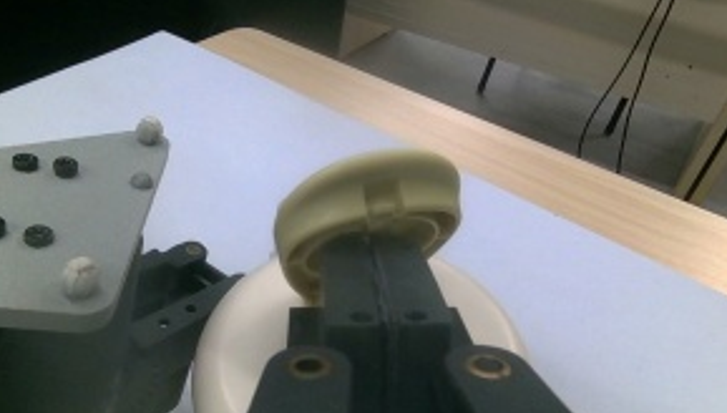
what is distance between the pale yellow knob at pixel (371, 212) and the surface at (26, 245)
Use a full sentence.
A straight line from the pale yellow knob at pixel (371, 212) to the surface at (26, 245) would be 5.6 centimetres long.
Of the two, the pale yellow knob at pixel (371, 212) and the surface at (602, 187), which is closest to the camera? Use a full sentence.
Between the pale yellow knob at pixel (371, 212) and the surface at (602, 187), the lens is nearest to the pale yellow knob at pixel (371, 212).
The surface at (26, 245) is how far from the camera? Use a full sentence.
The photo places the surface at (26, 245) at a depth of 8.0 centimetres.
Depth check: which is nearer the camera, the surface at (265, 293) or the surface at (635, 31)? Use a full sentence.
In the depth comparison of the surface at (265, 293) and the surface at (635, 31), the closer one is the surface at (265, 293).
